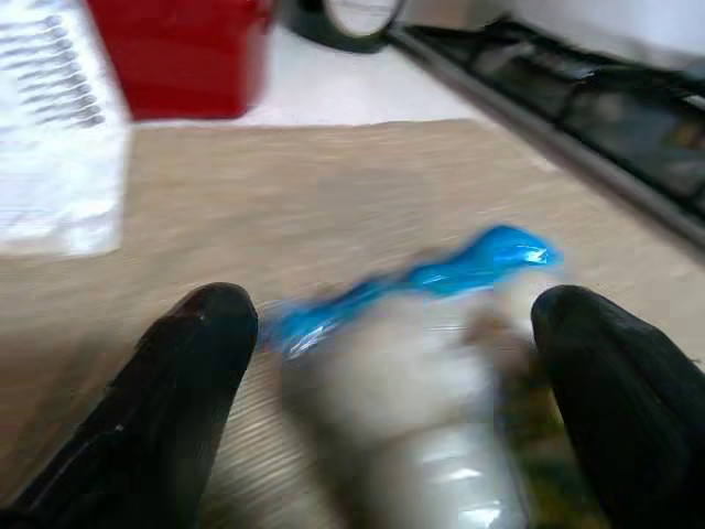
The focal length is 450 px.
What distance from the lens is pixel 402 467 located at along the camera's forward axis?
81mm

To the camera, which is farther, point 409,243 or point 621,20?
point 621,20

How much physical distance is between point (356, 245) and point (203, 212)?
58 mm

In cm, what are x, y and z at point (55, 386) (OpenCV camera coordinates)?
(-7.2, 2.8, 10.6)

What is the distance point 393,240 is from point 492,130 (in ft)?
0.550

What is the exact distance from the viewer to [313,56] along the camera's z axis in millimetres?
335

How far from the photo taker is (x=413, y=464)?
0.262 ft

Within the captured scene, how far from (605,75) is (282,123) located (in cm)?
26.5

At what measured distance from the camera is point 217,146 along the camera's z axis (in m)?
0.205

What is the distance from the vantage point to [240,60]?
0.197 m

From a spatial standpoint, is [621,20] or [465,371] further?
[621,20]

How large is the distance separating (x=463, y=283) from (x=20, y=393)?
0.112 m

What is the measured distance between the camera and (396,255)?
0.562 feet

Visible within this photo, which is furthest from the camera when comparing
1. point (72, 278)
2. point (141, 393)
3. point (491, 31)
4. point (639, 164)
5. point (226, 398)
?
point (491, 31)

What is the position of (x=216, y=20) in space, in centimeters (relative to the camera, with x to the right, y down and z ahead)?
(-5.7, -10.0, 18.0)

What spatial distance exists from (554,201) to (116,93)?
0.689 ft

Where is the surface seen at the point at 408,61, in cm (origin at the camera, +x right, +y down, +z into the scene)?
(4.3, -17.2, 37.5)

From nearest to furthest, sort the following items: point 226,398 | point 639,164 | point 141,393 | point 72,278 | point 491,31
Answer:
1. point 141,393
2. point 226,398
3. point 72,278
4. point 639,164
5. point 491,31

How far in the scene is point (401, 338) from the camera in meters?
0.102

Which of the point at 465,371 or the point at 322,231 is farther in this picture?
the point at 322,231

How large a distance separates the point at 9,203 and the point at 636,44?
0.378 m

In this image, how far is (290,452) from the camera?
10.2cm

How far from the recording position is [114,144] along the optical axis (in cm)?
16.6
